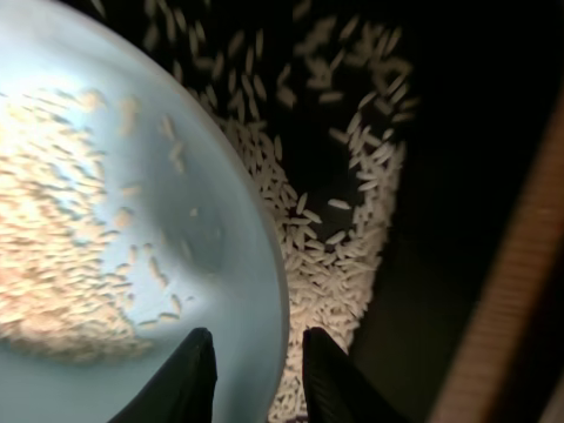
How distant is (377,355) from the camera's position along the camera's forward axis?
0.442ft

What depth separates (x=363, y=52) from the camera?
0.351ft

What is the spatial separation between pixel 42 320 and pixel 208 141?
0.089 m

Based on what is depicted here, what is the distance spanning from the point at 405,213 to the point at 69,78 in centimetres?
10.6

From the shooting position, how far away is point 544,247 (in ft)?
0.408

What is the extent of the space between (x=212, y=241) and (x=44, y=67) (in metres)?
0.069

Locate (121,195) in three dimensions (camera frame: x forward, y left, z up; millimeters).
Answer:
(116, 50, 5)

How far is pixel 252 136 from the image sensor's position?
0.113 meters

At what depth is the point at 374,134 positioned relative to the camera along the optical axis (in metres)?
0.113

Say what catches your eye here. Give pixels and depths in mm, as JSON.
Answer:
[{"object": "light blue cup", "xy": [56, 141], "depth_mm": 110}]

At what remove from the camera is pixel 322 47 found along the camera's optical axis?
10.6 cm

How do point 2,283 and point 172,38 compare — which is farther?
point 2,283

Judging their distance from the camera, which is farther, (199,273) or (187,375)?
(199,273)

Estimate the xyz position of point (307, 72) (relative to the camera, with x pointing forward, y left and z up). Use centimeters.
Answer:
(10.8, -0.7, 3.9)

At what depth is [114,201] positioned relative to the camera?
0.117 meters

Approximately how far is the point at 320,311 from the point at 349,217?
0.110ft

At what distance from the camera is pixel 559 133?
0.374 ft

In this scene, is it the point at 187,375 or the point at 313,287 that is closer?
the point at 187,375
